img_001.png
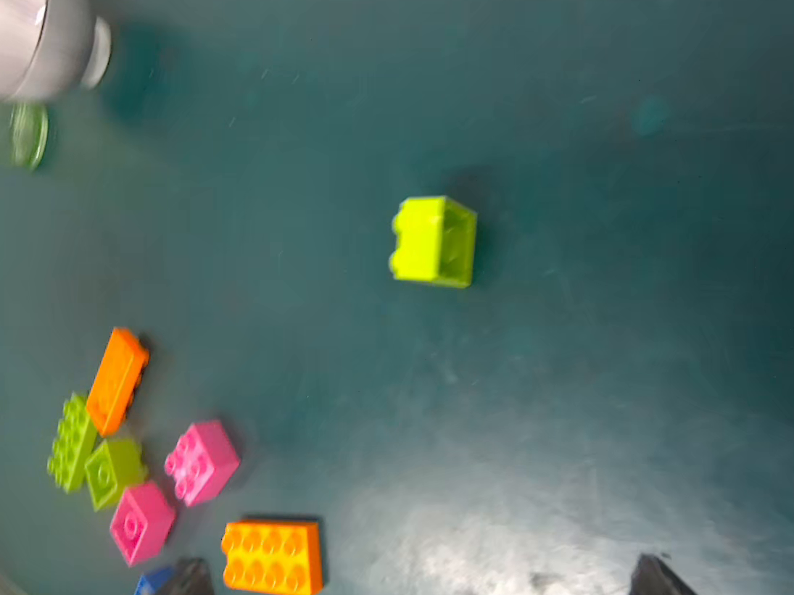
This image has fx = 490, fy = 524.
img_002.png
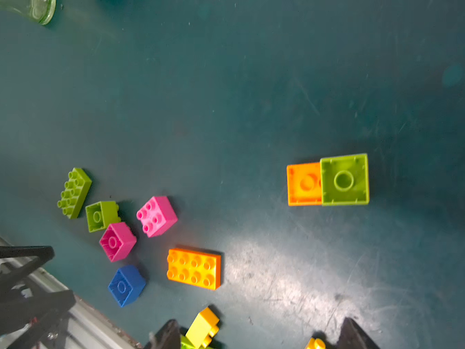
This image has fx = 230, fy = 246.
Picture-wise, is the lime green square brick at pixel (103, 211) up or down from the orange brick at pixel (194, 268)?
up

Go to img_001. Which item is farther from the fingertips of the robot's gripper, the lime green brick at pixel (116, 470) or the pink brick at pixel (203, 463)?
the lime green brick

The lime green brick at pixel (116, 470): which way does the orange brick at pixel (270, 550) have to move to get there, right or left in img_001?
left

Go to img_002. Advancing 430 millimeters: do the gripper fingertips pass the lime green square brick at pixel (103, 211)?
yes

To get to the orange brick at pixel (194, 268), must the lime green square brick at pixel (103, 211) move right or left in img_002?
right

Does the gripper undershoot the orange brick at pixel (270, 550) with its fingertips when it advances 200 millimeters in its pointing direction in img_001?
no

